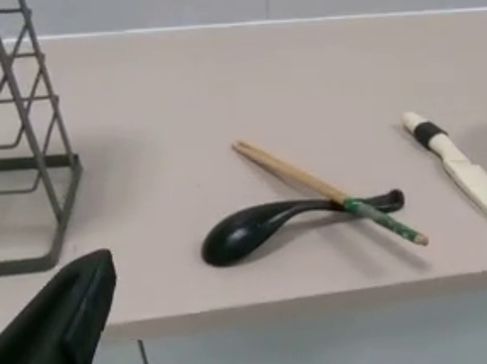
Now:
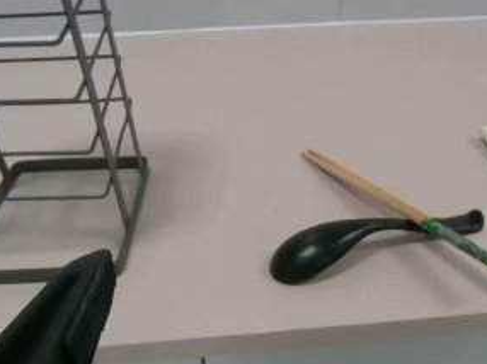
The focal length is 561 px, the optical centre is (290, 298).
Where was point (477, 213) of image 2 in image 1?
[398, 192]
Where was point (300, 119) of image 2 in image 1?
[229, 112]
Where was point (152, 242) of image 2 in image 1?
[84, 235]
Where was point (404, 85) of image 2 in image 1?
[329, 77]
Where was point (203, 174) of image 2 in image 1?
[135, 167]
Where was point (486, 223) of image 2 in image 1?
[406, 201]
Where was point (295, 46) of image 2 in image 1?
[224, 43]
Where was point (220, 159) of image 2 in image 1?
[151, 152]
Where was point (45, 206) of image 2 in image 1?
out of view
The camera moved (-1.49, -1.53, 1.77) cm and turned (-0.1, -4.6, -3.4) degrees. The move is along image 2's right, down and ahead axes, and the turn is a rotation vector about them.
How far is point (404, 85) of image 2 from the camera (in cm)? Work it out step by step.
In image 1: (329, 77)
Lens distortion: small
With the camera's turn undone = (329, 77) rotated by (0.1, 4.6, 3.4) degrees = (388, 78)
Parallax in x = 388 - 404 = -16 px
Pixels from centre = 388 - 290 = 98 px
Depth = (focal length * move right - pixels from centre * move ahead) / parallax = (561 * (-1.49) - 98 * 1.77) / (-16) = (-835.89 - 173.46) / (-16) = -1009.35 / (-16) = 63.1 cm
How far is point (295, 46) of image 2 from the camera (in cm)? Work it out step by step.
In image 1: (224, 43)
Lens distortion: small
With the camera's turn undone = (224, 43) rotated by (0.1, 4.6, 3.4) degrees = (284, 41)
Parallax in x = 284 - 295 = -11 px
Pixels from centre = 284 - 290 = -6 px
Depth = (focal length * move right - pixels from centre * move ahead) / parallax = (561 * (-1.49) - (-6) * 1.77) / (-11) = (-835.89 - (-10.62)) / (-11) = -825.27 / (-11) = 75.0 cm
